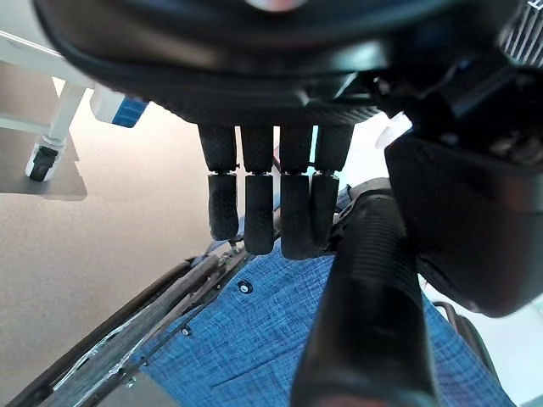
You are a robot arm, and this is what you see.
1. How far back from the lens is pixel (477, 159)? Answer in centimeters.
approx. 5 centimeters
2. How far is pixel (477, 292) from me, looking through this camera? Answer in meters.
approx. 0.06 meters
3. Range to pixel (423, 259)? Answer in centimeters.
approx. 7 centimeters
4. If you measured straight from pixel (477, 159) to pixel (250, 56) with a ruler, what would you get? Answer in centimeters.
approx. 5 centimeters
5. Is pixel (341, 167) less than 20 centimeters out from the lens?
yes
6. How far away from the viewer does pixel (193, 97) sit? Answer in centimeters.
approx. 6 centimeters
